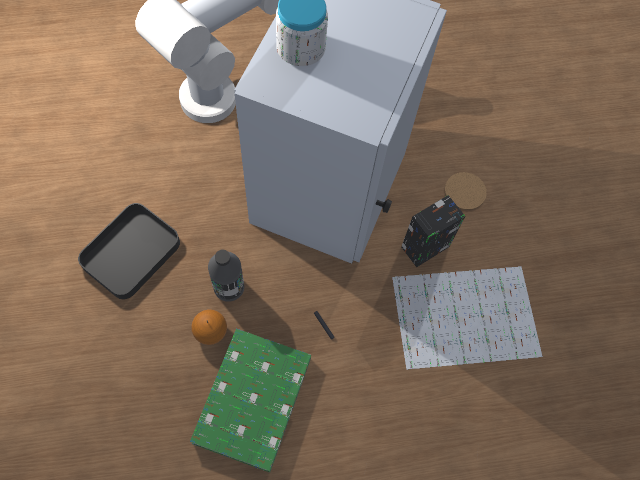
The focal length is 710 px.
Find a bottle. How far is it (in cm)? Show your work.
Location: (226, 275)
Opposite edges: (211, 279), (241, 271)
Size in pixels = √((241 - 211)² + (279 - 271)²) = 31 px
True size ≈ 6.2 cm
Distance from the camera = focal length · true size / size in pixels = 710 · 6.2 / 31 = 142.0 cm
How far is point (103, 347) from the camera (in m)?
1.490
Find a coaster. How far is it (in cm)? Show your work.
Location: (466, 190)
Opposite edges: (452, 176), (480, 204)
Size in pixels = √((480 - 452)² + (204 - 176)²) = 40 px
True size ≈ 9.8 cm
Distance from the camera = focal length · true size / size in pixels = 710 · 9.8 / 40 = 174.0 cm
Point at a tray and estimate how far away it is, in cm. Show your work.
Location: (129, 250)
Opposite edges: (98, 281), (160, 219)
Size in pixels = √((160 - 98)² + (281 - 219)²) = 88 px
True size ≈ 19.4 cm
Distance from the camera = focal length · true size / size in pixels = 710 · 19.4 / 88 = 156.5 cm
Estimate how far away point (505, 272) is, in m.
1.598
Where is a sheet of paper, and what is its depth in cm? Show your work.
Location: (465, 317)
Opposite edges: (399, 323), (531, 311)
Size in pixels = √((531 - 399)² + (323 - 311)²) = 133 px
True size ≈ 29.4 cm
Distance from the camera = focal length · true size / size in pixels = 710 · 29.4 / 133 = 156.9 cm
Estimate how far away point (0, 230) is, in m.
1.588
